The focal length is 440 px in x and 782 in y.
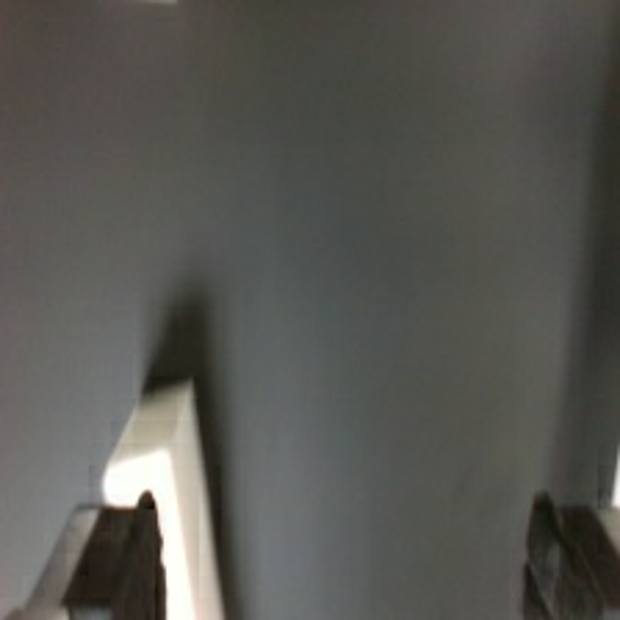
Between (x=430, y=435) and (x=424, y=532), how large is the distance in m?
0.025

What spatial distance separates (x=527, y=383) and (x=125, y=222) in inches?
6.22

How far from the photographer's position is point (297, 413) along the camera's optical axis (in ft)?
0.571

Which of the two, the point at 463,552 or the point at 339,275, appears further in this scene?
the point at 463,552

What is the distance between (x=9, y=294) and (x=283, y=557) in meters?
0.122

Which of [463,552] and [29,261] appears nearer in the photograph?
[29,261]

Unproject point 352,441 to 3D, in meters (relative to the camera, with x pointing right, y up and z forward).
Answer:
(0.016, -0.031, 0.176)

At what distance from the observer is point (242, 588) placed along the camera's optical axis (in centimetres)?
18.9

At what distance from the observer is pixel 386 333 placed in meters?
0.169

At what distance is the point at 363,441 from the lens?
17.6 centimetres

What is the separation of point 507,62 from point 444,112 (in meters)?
0.024

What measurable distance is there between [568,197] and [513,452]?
0.060 metres

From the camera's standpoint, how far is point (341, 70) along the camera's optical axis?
0.155m

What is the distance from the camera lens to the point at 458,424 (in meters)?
0.175

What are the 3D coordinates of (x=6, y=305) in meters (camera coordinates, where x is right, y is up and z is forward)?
(-0.118, 0.000, 0.168)

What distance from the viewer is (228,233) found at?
0.164m

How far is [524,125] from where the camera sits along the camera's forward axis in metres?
0.158

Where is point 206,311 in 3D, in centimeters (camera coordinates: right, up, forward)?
(-4.2, -0.1, 16.8)

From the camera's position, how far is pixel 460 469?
0.179 meters

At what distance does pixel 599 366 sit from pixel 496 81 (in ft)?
0.252
